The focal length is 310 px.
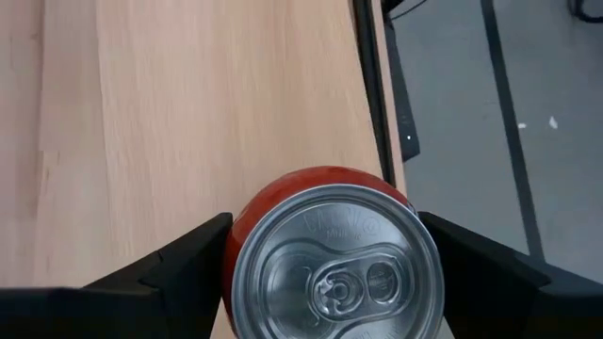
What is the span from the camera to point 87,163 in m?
0.345

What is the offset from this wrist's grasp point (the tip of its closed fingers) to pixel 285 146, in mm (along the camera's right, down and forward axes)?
(-20, -38, 122)

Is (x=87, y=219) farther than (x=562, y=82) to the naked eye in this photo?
No

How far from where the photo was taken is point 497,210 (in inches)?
51.23

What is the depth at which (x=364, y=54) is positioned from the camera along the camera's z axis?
0.398 m

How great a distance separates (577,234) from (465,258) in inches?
69.24

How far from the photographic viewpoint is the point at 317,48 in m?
0.247

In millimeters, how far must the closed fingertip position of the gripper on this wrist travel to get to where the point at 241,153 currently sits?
132

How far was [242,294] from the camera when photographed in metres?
0.074

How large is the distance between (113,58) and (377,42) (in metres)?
0.310

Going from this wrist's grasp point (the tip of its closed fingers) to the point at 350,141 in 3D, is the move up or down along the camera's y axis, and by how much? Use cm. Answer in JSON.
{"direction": "up", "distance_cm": 4.2}

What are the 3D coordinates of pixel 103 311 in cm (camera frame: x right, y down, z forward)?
(-2.9, 2.1, 4.5)

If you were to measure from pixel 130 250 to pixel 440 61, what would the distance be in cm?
148.9

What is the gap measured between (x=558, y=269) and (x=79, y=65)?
1.504 feet

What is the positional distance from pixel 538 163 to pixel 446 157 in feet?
1.510

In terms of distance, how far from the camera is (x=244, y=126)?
229mm

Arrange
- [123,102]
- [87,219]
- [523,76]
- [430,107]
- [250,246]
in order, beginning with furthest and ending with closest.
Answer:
[523,76], [430,107], [87,219], [123,102], [250,246]

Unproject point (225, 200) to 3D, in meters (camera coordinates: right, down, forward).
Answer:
(-0.052, 0.020, 0.218)

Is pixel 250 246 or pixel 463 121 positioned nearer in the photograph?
pixel 250 246

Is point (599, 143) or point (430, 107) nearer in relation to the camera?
point (430, 107)

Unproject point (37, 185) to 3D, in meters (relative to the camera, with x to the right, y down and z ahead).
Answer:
(-0.288, 0.016, 0.334)

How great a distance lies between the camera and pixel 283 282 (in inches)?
2.97

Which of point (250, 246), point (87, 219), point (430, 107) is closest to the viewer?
point (250, 246)

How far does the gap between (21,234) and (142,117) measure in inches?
9.33

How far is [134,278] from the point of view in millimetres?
62

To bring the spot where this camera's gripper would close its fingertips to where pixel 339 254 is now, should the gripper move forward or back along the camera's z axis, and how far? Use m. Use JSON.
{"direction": "back", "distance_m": 0.032}

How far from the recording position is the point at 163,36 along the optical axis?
0.231 metres
